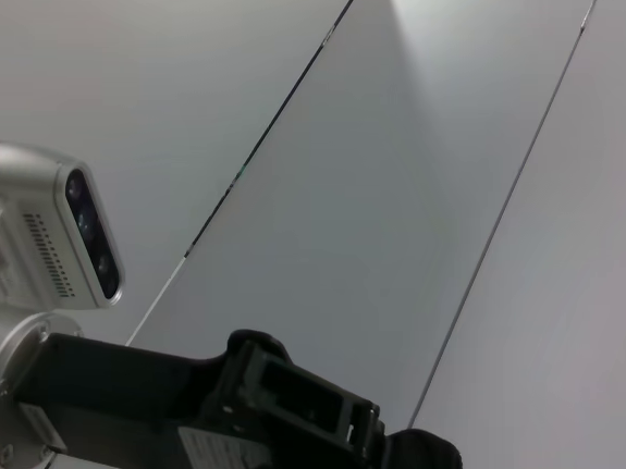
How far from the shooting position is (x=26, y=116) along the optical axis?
73.0cm

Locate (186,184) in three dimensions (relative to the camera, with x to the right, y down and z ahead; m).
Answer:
(-0.171, -0.068, 0.894)

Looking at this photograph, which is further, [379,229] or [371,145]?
[371,145]

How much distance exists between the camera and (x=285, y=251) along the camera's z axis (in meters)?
0.82

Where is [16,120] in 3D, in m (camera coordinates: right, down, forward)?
(-0.321, -0.124, 0.724)

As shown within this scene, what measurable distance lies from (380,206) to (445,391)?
0.25 meters

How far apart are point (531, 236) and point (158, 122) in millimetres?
483

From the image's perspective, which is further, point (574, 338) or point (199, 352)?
point (199, 352)

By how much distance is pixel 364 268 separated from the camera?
737 millimetres

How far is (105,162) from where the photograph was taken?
2.637ft

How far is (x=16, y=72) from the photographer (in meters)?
0.72

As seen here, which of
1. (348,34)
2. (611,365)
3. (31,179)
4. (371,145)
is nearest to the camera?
(31,179)

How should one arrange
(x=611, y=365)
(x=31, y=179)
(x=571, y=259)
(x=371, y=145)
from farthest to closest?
(x=371, y=145) → (x=571, y=259) → (x=611, y=365) → (x=31, y=179)

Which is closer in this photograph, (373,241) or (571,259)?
(571,259)

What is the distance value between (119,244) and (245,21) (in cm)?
36.5

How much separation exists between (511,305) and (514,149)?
0.20 meters

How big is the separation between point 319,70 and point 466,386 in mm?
588

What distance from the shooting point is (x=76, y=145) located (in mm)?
775

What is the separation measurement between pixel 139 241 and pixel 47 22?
0.915 ft

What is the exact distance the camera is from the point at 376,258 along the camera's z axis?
73.6 cm

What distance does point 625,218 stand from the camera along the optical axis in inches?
24.20

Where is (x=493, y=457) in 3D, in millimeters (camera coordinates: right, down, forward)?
(149, 184, 548)

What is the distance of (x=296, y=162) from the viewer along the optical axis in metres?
0.91
